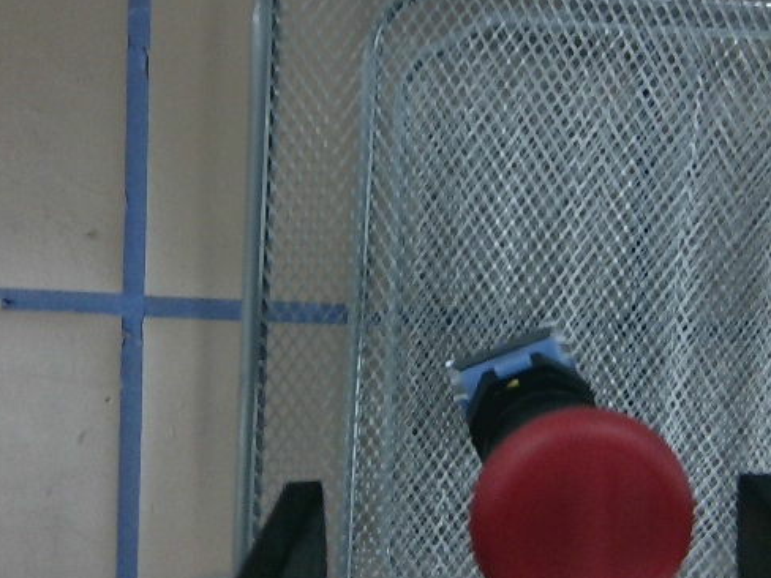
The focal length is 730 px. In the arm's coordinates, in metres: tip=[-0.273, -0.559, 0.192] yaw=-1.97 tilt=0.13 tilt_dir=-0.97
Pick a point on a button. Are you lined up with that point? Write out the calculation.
Button: at (585, 506)
Spot straight below the gripper: (526, 499)
Error right in the image ≈ 0.004 m
Error up in the image ≈ 0.013 m
Image right, in the arm's axes = (cos(yaw), sin(yaw)) = (cos(-1.97), sin(-1.97)) = (-0.389, -0.921)
Image up, in the arm's axes = (-sin(yaw), cos(yaw)) = (0.921, -0.389)
Move = error right × image right + error up × image up = 0.004 × (-0.389, -0.921) + 0.013 × (0.921, -0.389) = (0.010, -0.009) m
New position = tip + move = (-0.273, -0.559) + (0.010, -0.009) = (-0.263, -0.568) m
Length of the move = √(0.010² + (-0.009)²) = 0.013 m
Lined up (within 0.02 m)? 0.013 < 0.02, so yes
